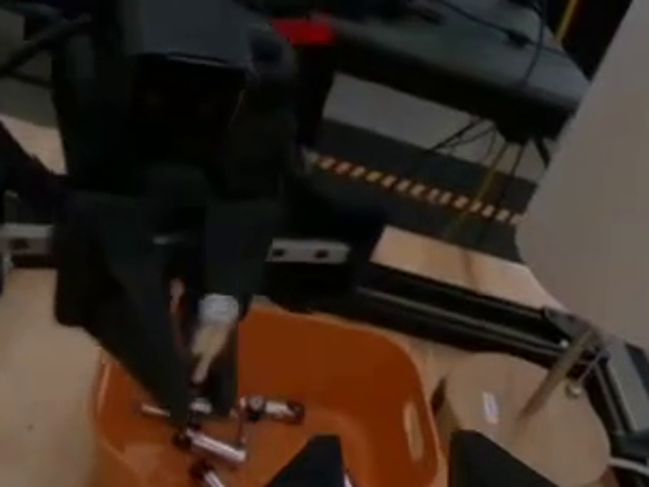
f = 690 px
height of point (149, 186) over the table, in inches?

9.3

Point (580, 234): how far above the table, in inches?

7.9

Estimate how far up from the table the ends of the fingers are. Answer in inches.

11.4

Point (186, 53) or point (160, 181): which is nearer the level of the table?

point (160, 181)

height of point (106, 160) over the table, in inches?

9.4

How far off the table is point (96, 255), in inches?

8.8

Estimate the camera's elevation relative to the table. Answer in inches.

14.5

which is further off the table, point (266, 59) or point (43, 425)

point (266, 59)

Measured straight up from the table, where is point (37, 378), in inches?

0.0

